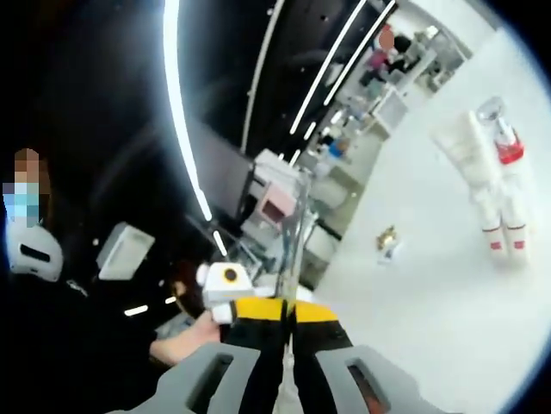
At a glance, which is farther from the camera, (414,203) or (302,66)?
(302,66)

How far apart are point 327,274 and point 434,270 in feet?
1.369

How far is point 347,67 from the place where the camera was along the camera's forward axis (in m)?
3.437

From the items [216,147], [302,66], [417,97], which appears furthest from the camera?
[302,66]

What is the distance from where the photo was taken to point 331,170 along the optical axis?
3.385 metres

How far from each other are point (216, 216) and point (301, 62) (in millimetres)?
4434

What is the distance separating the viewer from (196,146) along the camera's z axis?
739mm

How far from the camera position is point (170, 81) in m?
1.104

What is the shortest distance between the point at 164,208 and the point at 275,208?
2.848m

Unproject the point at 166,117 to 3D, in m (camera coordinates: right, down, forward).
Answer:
(-1.521, -1.241, 1.698)

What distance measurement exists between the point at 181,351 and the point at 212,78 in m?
2.823

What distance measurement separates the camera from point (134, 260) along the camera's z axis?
2.120 meters

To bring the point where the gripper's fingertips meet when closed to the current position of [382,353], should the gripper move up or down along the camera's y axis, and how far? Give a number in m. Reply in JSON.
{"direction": "down", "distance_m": 0.159}

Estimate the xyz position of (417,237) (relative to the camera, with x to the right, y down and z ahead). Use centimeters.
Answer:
(27.0, 4.5, 30.7)

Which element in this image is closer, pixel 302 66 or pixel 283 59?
pixel 283 59

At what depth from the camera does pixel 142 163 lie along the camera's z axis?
5.921ft

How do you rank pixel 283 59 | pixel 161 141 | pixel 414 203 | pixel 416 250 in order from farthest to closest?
pixel 283 59 → pixel 161 141 → pixel 414 203 → pixel 416 250

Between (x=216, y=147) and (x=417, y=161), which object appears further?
(x=216, y=147)

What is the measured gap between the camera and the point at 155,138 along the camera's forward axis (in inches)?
69.21

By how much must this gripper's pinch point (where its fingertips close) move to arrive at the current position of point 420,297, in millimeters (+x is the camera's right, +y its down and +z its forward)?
(200, 74, 82)

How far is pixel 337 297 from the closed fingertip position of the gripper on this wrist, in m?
0.380

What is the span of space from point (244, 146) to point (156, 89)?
2.844 m

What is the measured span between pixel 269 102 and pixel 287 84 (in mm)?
593

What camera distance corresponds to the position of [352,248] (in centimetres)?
56.6

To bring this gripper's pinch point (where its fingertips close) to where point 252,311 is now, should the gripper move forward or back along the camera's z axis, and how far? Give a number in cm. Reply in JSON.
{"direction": "back", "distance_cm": 4.2}

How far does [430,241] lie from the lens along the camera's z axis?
26.4cm

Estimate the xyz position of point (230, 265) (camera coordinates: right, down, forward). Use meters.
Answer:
(-0.089, 0.078, 0.271)
